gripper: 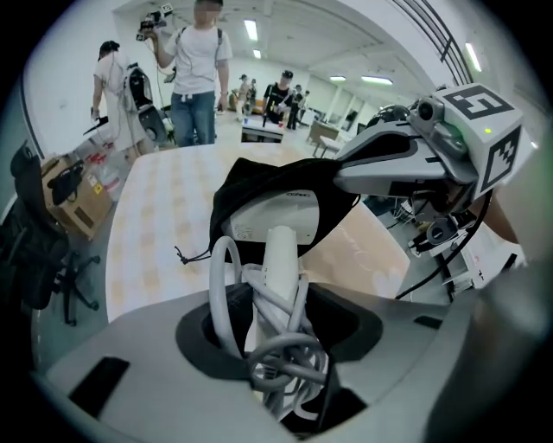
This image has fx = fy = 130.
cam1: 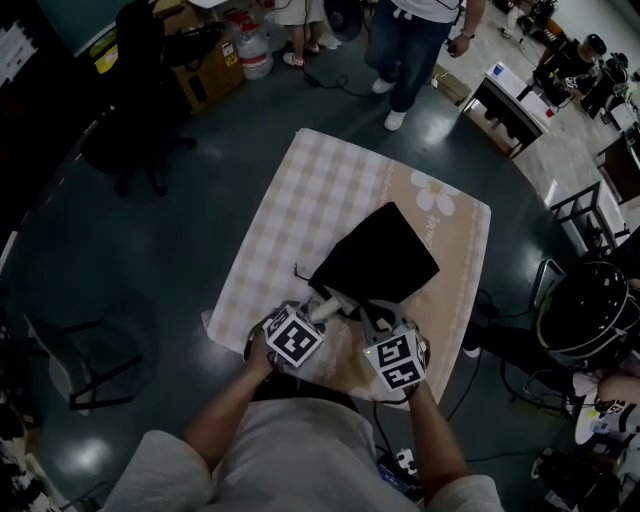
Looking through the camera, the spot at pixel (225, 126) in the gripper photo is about 324.8 cm away.
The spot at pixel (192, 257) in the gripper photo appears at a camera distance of 18.7 cm.
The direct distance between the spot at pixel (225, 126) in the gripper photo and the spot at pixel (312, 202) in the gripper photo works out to 444.8 cm.
